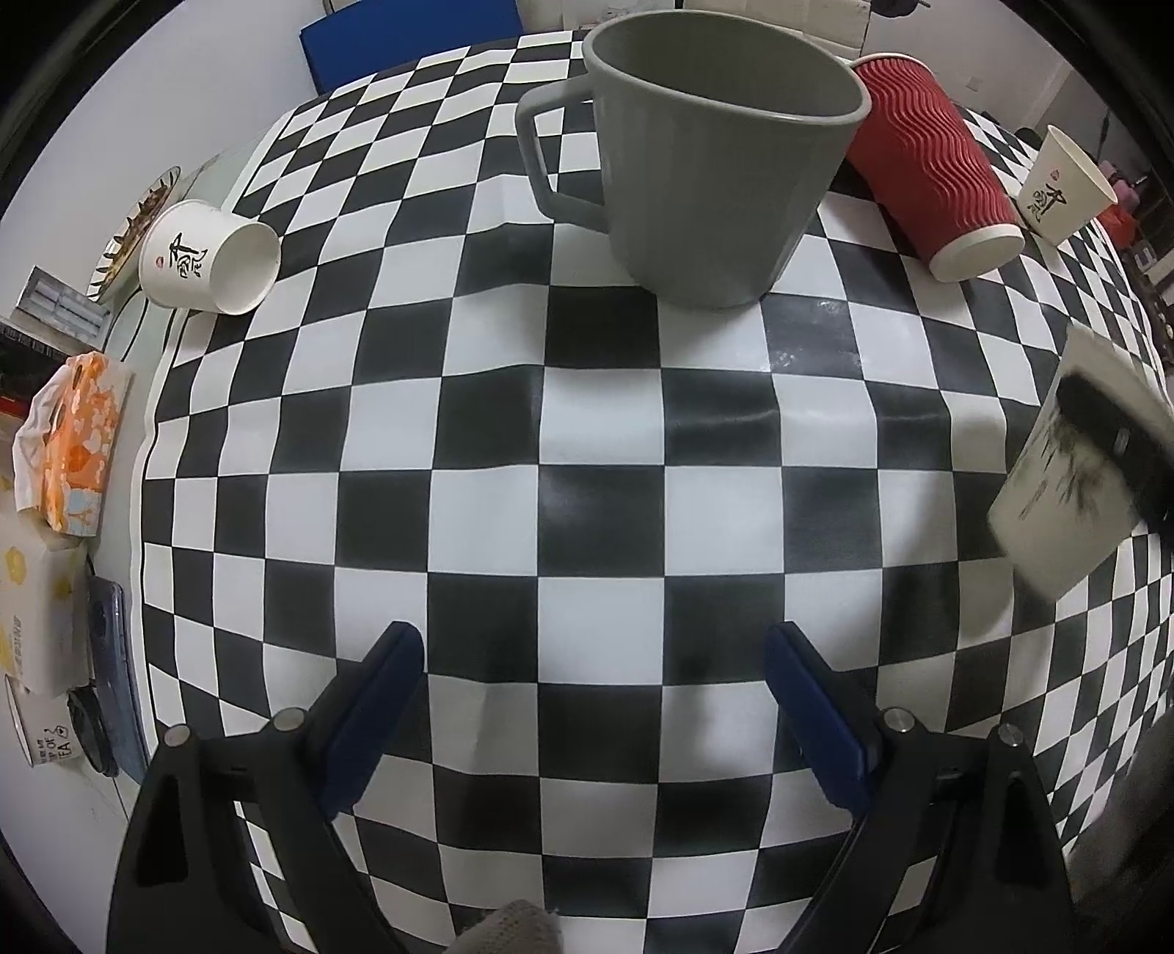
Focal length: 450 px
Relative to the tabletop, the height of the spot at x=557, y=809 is 0.0 cm.
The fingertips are 2.5 cm off the tabletop.
